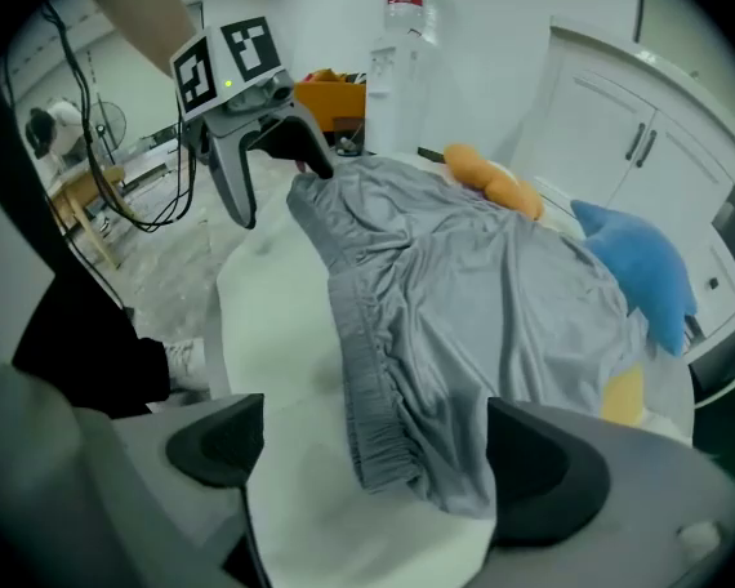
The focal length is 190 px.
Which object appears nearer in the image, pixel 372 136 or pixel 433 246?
pixel 433 246

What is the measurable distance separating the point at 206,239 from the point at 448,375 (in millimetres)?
853

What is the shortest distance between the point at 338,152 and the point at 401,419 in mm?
1631

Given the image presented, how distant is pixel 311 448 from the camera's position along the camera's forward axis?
0.106 metres

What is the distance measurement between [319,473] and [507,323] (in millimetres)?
184

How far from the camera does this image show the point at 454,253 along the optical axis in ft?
0.625

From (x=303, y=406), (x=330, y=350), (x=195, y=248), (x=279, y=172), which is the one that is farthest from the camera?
(x=279, y=172)

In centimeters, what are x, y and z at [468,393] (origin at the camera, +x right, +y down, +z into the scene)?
(6.9, 6.7, 11.4)

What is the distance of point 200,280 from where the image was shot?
1.578 feet

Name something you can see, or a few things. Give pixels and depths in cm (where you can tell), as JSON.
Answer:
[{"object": "waistband", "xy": [379, 401], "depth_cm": 12.1}, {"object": "clear bottle", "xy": [402, 27]}]

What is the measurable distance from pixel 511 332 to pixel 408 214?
17.0cm

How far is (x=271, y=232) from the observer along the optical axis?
23.3 centimetres

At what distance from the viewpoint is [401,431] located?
4.29 inches

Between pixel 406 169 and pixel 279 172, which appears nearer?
pixel 406 169

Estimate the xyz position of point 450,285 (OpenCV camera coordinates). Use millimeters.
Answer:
(76, -8, 171)

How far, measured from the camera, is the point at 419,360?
13.3cm

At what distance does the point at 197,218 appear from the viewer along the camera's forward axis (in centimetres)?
69.9

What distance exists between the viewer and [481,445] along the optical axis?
0.099 meters
